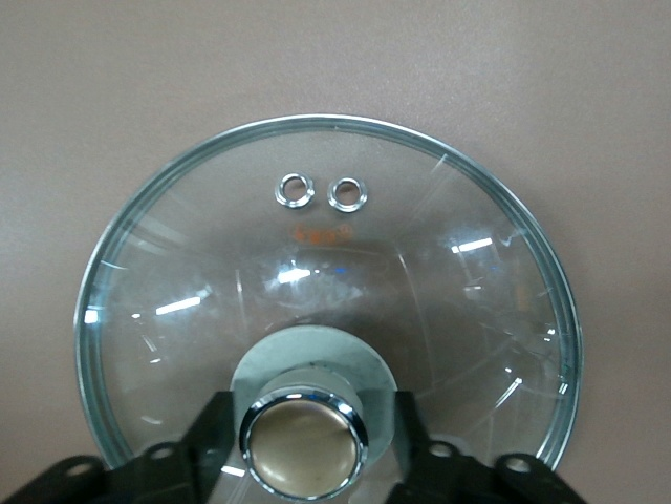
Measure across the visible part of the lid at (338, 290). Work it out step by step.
Actual size ≈ 22.4 cm
Edge pixels: (81, 290), (569, 290)
Apparent size = 569 - 81 = 488 px
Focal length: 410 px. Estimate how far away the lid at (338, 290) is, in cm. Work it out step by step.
Distance = focal length * actual size / apparent size = 410 * 22.4 / 488 = 18.8 cm
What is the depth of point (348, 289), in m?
0.188
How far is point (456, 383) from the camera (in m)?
0.191
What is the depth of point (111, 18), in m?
0.173
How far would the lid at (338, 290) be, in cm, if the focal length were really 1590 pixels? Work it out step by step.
Distance = focal length * actual size / apparent size = 1590 * 22.4 / 488 = 73.0 cm
